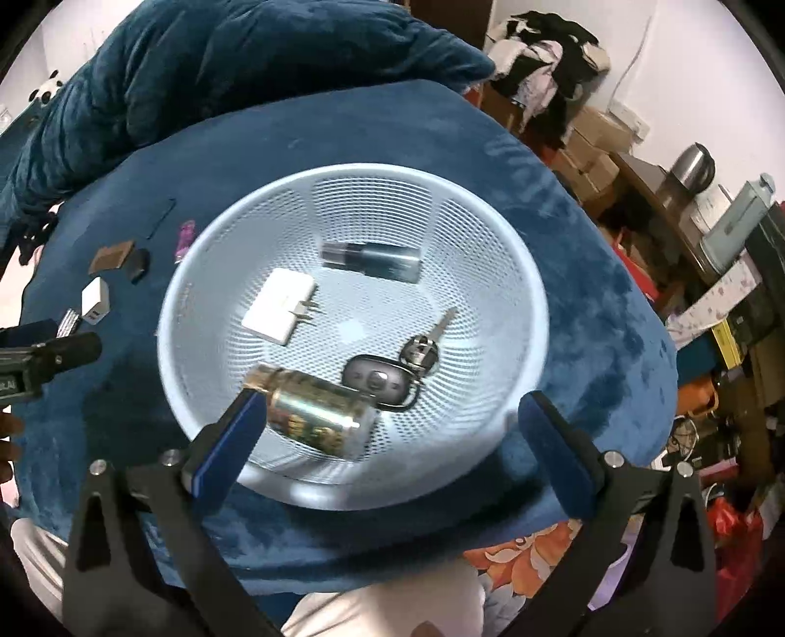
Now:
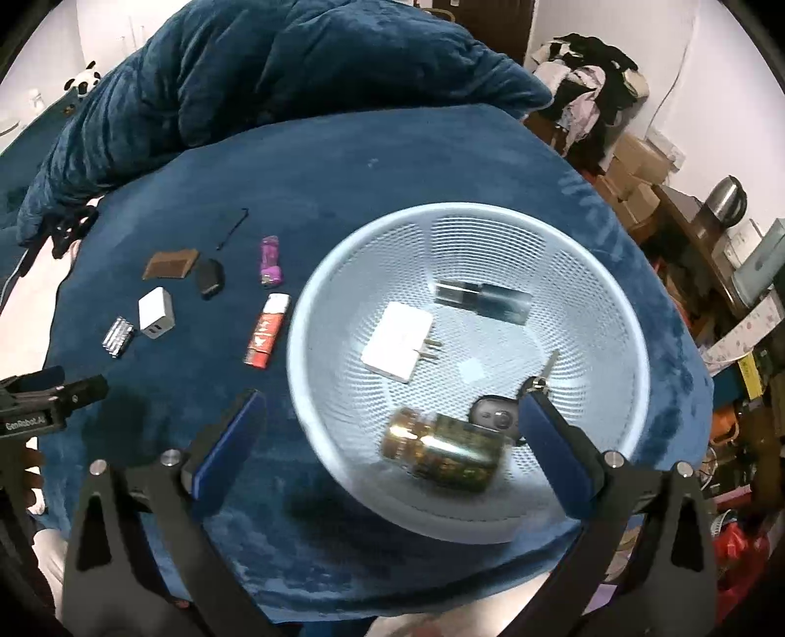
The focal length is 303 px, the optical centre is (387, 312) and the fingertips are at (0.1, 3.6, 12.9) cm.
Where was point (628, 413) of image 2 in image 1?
[516, 373]
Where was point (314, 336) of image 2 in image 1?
[189, 303]
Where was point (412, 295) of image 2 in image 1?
[302, 261]
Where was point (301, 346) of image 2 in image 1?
[170, 312]
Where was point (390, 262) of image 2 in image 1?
[274, 230]
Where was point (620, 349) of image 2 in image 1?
[516, 300]
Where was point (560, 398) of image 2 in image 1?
[454, 360]
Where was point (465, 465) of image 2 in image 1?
[313, 423]
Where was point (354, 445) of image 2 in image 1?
[218, 403]
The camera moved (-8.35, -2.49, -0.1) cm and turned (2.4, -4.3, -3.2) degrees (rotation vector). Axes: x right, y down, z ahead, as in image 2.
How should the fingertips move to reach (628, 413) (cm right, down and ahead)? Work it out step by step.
Match in image 1: (516, 373)
Lens distortion: too large to triangulate
Estimated depth ≈ 14.9 cm
Right of the camera ≈ 16.5 cm
Down from the camera ≈ 6.9 cm
Offset = (right, down, depth) - fingertips = (16.5, 6.9, 14.9) - (0.1, 3.6, 12.9) = (16.4, 3.3, 2.0) cm
Is that point where the fingertips would close? no
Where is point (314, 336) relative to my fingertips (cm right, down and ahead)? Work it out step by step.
Match in image 1: (189, 303)
Lens distortion: too large to triangulate
Estimated depth ≈ 20.3 cm
Right of the camera = (x - centre x) · depth / focal length = (314 - 387) · 20.3 / 303 = -4.9 cm
Down from the camera = (y - centre y) · depth / focal length = (336 - 312) · 20.3 / 303 = 1.6 cm
Offset = (right, down, depth) - fingertips = (-4.9, 1.6, 20.3) - (0.1, 3.6, 12.9) = (-5.0, -2.0, 7.4) cm
Is that point where the fingertips would close? no
